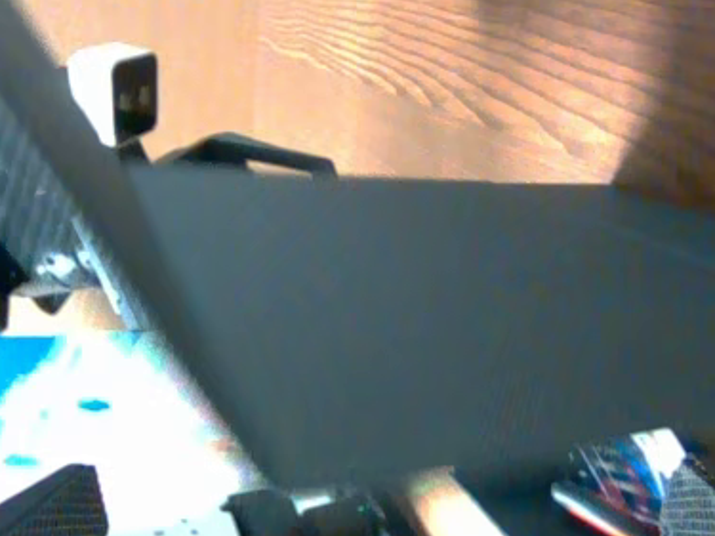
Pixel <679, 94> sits 12 inches from the camera.
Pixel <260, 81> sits 37 inches from the camera.
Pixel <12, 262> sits 14 inches from the camera.
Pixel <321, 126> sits 29 inches from the camera.
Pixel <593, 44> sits 14 inches from the camera.
